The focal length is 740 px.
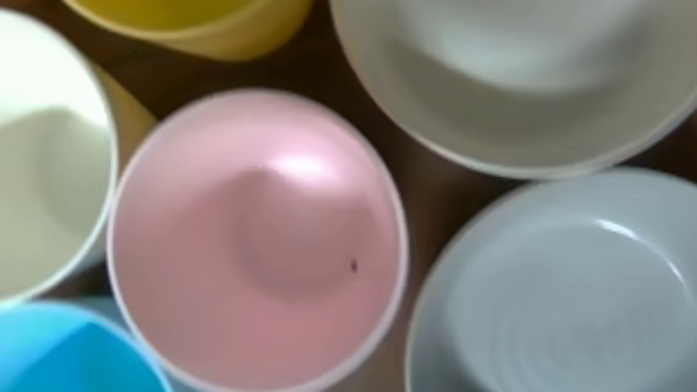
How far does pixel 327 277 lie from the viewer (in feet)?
0.86

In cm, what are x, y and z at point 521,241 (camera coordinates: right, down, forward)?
(6.0, 1.6, 25.3)

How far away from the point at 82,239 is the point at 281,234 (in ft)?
0.24

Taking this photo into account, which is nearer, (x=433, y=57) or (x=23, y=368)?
(x=23, y=368)

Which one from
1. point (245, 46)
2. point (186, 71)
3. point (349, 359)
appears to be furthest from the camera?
point (186, 71)

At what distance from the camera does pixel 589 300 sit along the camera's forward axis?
0.25 m

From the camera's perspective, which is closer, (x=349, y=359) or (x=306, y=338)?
(x=349, y=359)

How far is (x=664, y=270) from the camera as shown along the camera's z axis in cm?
25.0

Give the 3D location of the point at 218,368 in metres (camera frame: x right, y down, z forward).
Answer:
(-0.035, 0.046, 0.193)

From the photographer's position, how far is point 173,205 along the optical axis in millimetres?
208

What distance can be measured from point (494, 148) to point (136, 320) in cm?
12.5

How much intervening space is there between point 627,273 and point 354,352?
0.393ft

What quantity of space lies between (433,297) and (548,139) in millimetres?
69

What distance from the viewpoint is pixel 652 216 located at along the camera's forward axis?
9.32 inches

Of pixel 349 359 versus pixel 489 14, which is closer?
pixel 349 359

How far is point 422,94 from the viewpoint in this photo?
25.4cm

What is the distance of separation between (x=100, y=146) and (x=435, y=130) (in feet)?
0.40

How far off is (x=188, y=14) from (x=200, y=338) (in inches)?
4.79

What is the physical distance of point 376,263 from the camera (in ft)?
0.84

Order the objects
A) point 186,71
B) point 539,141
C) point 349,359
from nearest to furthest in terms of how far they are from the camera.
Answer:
point 349,359
point 539,141
point 186,71

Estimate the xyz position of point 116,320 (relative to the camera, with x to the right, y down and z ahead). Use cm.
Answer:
(-6.0, 3.2, 18.8)

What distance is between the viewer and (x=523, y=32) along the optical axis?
0.845 ft

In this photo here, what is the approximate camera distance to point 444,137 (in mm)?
232
